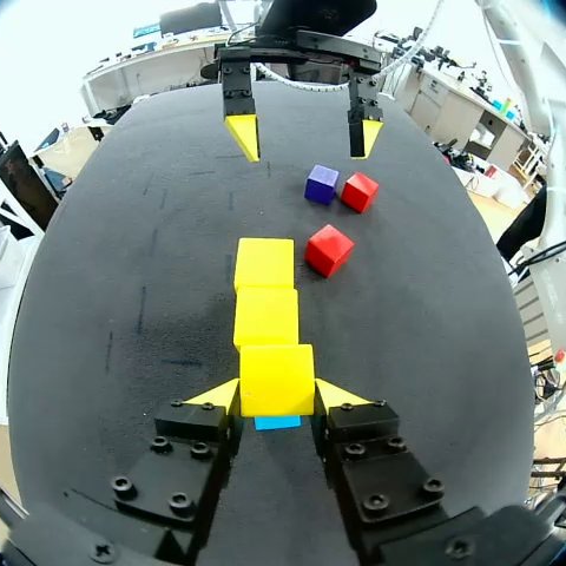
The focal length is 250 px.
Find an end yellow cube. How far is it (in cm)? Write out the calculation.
Pixel: (267, 318)
Opposite edges: (235, 317), (297, 317)
Apparent size = 297 − 235 = 62 px
True size ≈ 3.0 cm
Depth = focal length × true size ÷ apparent size = 250 × 3.0 ÷ 62 = 12.1 cm
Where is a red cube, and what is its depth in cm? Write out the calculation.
Pixel: (329, 248)
Opposite edges: (312, 266), (343, 235)
Apparent size = √((343 − 312)² + (266 − 235)²) = 44 px
True size ≈ 4.0 cm
Depth = focal length × true size ÷ apparent size = 250 × 4.0 ÷ 44 = 22.7 cm
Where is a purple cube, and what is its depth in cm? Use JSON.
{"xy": [321, 182], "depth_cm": 24.5}
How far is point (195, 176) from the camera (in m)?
0.288
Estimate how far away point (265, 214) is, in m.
0.261
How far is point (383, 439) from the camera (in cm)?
6.4
